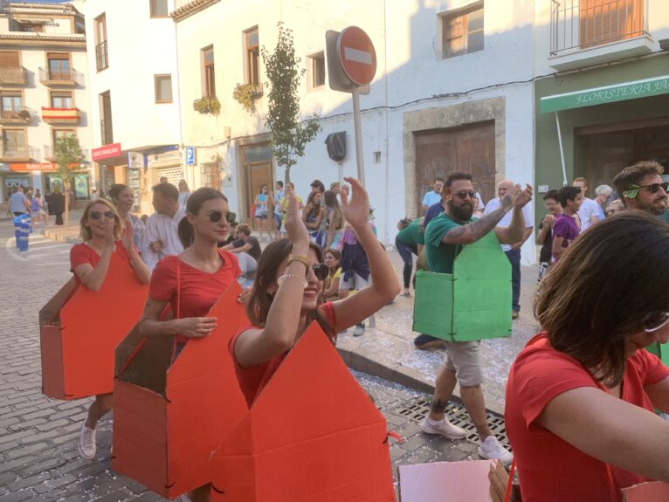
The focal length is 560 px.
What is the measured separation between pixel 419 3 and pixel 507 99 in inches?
132

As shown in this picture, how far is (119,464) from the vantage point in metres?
2.67

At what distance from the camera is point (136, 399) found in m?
2.58

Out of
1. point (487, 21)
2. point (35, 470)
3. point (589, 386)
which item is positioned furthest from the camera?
point (487, 21)

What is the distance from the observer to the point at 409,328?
6.48 metres

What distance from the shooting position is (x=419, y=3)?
12.9 meters

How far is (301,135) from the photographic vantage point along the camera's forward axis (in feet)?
45.4

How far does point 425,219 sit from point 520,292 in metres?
2.28

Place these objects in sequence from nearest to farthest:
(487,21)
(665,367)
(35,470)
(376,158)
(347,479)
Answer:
1. (665,367)
2. (347,479)
3. (35,470)
4. (487,21)
5. (376,158)

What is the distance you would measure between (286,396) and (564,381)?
872 millimetres

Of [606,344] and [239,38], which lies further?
[239,38]

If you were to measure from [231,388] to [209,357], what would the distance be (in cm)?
19

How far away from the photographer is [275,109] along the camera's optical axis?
1348cm

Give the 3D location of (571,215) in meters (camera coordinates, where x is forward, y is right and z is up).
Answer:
(5.68, 2.42, 0.37)

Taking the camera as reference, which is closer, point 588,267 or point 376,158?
point 588,267

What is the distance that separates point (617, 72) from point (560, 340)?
1049 cm

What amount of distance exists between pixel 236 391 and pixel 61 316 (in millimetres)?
1444

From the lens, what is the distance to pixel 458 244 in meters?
3.59

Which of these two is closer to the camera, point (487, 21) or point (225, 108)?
point (487, 21)

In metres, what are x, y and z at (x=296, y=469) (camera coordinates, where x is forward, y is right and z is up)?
(1.72, -0.12, -0.67)

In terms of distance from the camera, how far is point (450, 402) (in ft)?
14.6

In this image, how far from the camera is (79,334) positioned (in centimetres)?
349

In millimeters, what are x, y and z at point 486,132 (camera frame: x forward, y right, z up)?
(12203, 3339, 2602)
